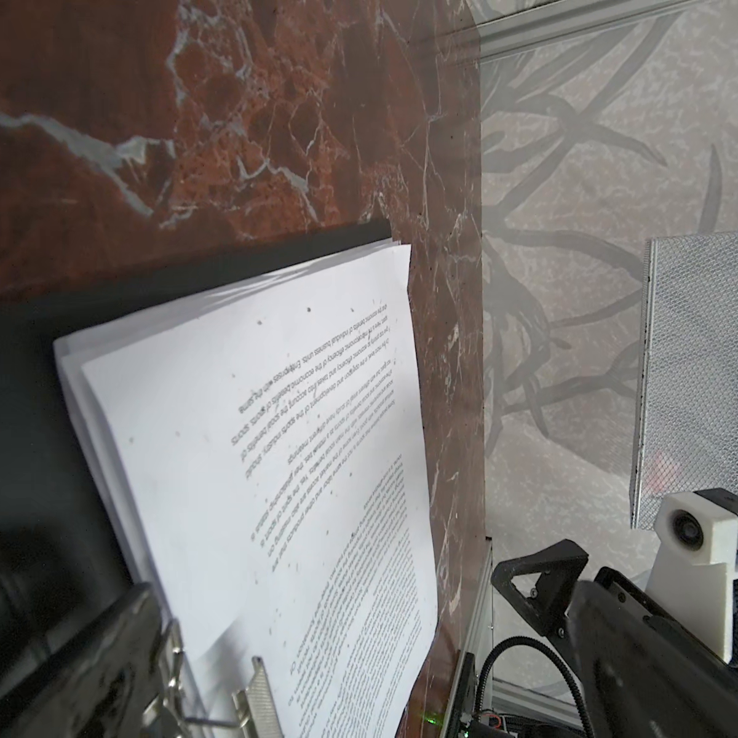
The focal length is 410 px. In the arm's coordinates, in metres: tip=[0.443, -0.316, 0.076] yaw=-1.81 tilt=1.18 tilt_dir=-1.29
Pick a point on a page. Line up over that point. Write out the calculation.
Page: at (261, 411)
Spot straight below the gripper: (181, 560)
Offset right in the picture ≈ 0.036 m
Offset up in the picture ≈ 0.037 m
Picture right, in the arm's axes = (cos(yaw), sin(yaw)) = (cos(-1.81), sin(-1.81)) = (-0.237, -0.972)
Picture up, in the arm's axes = (-sin(yaw), cos(yaw)) = (0.972, -0.237)
Move = offset right * picture right + offset up * picture up = 0.036 * (-0.237, -0.972) + 0.037 * (0.972, -0.237) = (0.027, -0.044) m
Target = tip + move = (0.443, -0.316) + (0.027, -0.044) = (0.470, -0.360) m
Distance to move = sqrt(0.027^2 + (-0.044)^2) = 0.052 m
Lined up before moving (within 0.02 m)? 0.052 >= 0.02, so no
